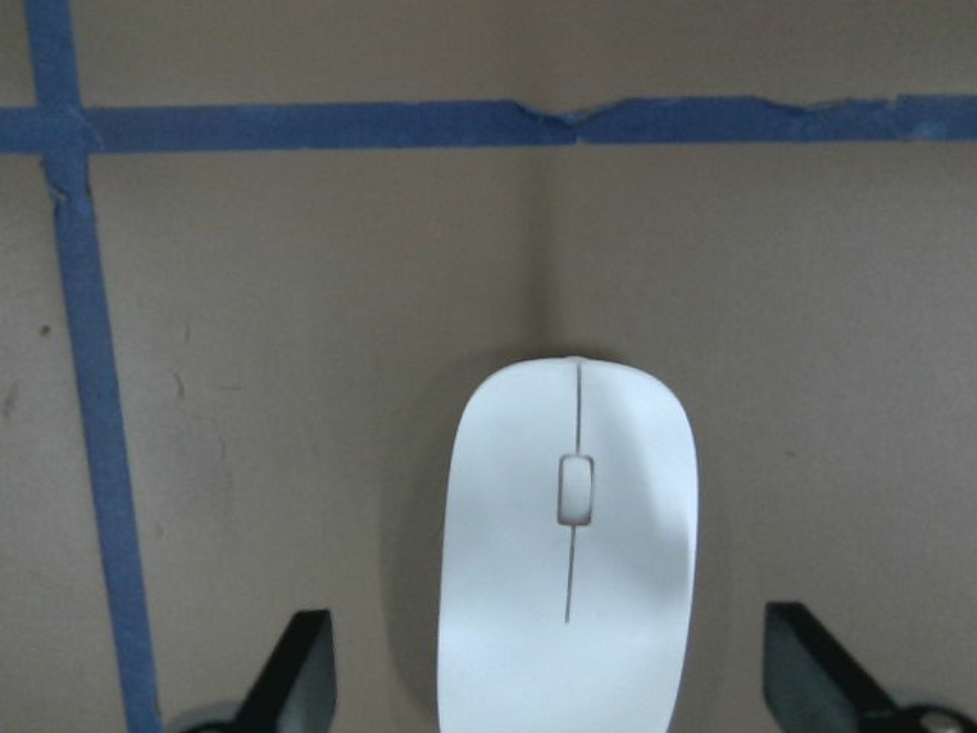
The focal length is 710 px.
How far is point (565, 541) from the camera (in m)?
0.17
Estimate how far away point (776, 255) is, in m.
0.17
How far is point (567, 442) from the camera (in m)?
0.17
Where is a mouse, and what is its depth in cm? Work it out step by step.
Location: (571, 507)
Endpoints: (444, 541), (695, 554)
Span in pixels = sqrt((695 - 444)**2 + (554 - 541)**2) = 251 px
Physical span ~ 6.0 cm
Depth = focal length * physical span / span in pixels = 710 * 6.0 / 251 = 17.0 cm
